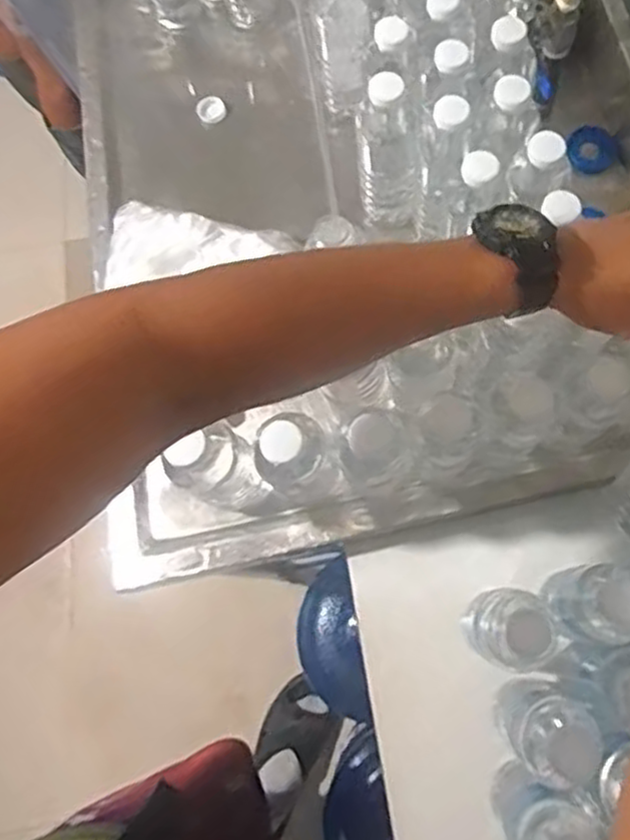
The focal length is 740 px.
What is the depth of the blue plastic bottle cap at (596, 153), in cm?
87.4
